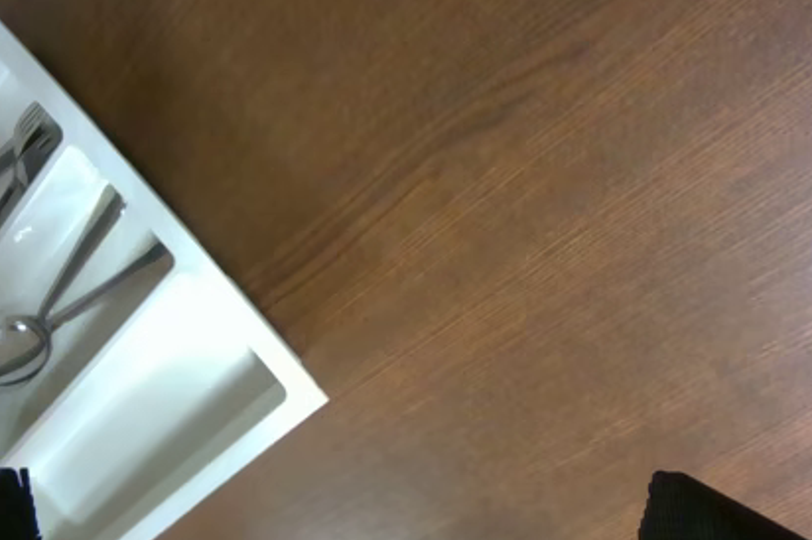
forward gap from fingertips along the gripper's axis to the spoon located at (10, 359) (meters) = 0.326
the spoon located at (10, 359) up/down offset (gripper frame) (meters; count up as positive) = -0.185
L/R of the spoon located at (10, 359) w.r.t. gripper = left
